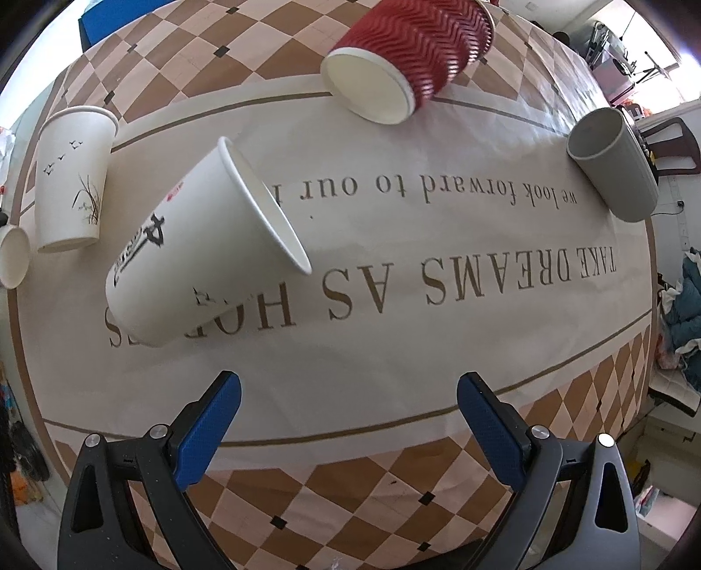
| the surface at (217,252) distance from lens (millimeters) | 84 |
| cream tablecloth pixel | (438,350) |
